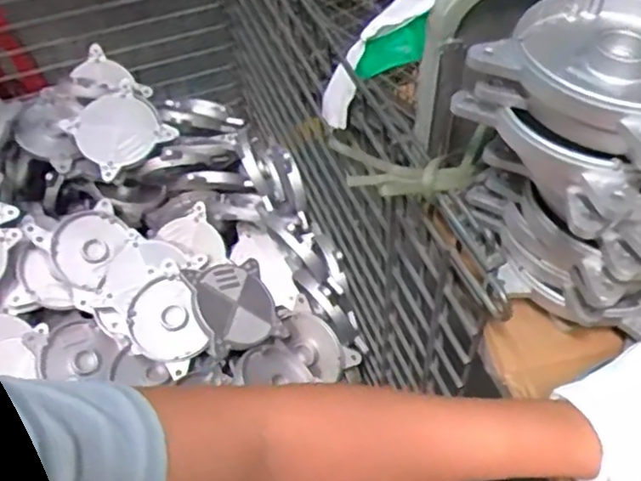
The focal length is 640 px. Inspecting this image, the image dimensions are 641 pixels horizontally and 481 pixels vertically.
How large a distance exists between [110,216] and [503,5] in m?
0.79

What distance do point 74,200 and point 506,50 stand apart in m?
0.91

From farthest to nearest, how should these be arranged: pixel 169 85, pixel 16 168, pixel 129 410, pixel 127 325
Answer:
pixel 169 85 > pixel 16 168 > pixel 127 325 > pixel 129 410

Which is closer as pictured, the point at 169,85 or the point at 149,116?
the point at 149,116

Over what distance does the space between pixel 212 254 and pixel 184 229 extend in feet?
0.20

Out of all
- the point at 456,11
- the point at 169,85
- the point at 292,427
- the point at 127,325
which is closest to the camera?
the point at 292,427

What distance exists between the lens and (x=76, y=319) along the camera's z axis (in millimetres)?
1013

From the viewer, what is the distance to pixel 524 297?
1.752 feet

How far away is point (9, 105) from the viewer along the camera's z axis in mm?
1052

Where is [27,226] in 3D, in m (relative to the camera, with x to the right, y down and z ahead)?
(-0.468, -0.022, 1.016)

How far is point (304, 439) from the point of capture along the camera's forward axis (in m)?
0.38

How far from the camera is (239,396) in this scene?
38.1 centimetres

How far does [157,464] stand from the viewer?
1.034 feet

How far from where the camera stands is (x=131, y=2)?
1.11m

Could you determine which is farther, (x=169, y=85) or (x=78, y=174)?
(x=169, y=85)

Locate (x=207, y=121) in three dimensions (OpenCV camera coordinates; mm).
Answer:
(-209, -220, 1173)

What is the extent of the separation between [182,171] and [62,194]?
0.755ft

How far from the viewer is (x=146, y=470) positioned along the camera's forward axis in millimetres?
309

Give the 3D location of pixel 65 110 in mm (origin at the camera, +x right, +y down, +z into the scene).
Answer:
(-440, -224, 1097)

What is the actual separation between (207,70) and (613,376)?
1.06 m

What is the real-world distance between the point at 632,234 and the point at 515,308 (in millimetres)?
127

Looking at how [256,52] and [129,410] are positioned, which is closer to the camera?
[129,410]

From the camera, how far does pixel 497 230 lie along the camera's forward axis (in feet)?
1.82
